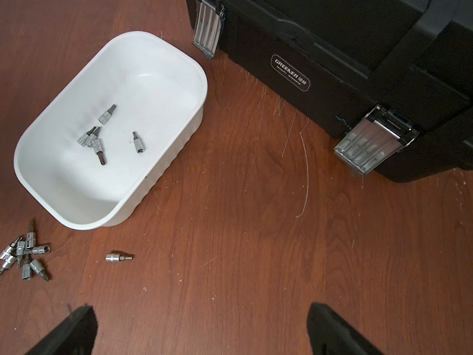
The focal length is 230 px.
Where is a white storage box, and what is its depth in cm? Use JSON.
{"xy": [87, 181], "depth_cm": 32.4}
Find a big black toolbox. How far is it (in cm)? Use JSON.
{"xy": [380, 62], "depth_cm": 19.7}
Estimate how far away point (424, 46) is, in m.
0.166
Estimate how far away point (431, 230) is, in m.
0.276
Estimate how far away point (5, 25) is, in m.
0.418
